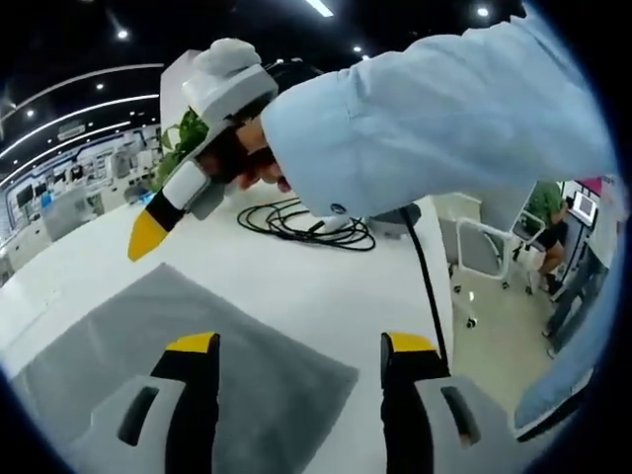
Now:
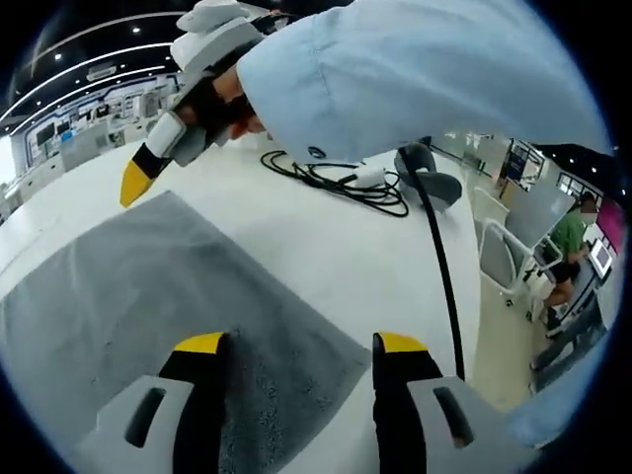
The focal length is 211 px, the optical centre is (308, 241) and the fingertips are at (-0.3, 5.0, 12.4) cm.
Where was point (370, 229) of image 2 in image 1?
[343, 268]
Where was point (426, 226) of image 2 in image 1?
[394, 252]
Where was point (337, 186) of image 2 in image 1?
[308, 235]
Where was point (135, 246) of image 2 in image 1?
[146, 317]
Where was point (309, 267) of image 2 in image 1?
[295, 313]
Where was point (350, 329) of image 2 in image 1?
[338, 356]
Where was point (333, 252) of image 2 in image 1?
[313, 297]
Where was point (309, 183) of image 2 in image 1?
[283, 237]
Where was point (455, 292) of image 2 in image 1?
[436, 300]
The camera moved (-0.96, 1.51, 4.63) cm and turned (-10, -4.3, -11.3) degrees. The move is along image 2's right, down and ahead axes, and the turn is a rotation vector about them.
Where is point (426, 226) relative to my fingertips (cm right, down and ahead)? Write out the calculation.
Match in image 1: (394, 252)
Lens distortion: too large to triangulate
Depth by eye ≈ 29.3 cm
Right of the camera ≈ 18.5 cm
Down from the camera ≈ -2.3 cm
From the fingertips = (right, down, depth) - fingertips = (18.5, -2.3, 29.3) - (-0.3, 5.0, 12.4) = (18.8, -7.3, 16.9) cm
If I closed now, would that point be between the fingertips? no
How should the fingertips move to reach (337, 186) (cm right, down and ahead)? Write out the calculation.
Match in image 1: (308, 235)
Lens distortion: too large to triangulate
Depth by eye ≈ 33.3 cm
Right of the camera ≈ 4.7 cm
Down from the camera ≈ -9.0 cm
From the fingertips = (right, down, depth) - fingertips = (4.7, -9.0, 33.3) - (-0.3, 5.0, 12.4) = (5.0, -14.0, 20.9) cm
If I closed now, would that point be between the fingertips? no
